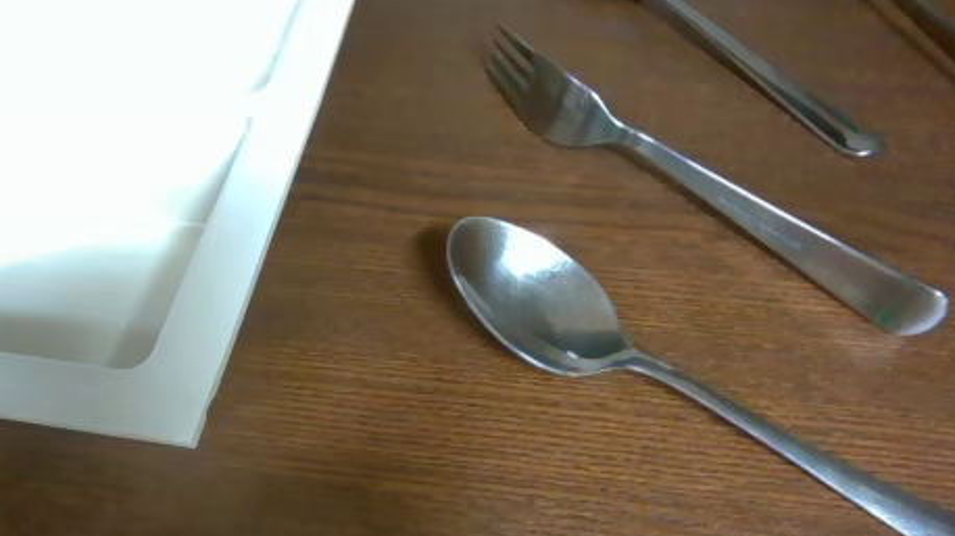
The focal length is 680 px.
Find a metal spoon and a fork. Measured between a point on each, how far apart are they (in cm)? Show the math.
Metal spoon: pixel (820, 117), depth ≈ 27.0 cm
Fork: pixel (559, 109), depth ≈ 26.7 cm
Gap in the image plane ≈ 10.6 cm
Depth gap = 27.0 - 26.7 = 0.3 cm
Distance = sqrt(gap in the image plane^2 + depth gap^2) = sqrt(10.6^2 + 0.3^2) = 10.6 cm
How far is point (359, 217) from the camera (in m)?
0.251
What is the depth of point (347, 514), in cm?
19.4
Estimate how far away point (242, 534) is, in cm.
19.2
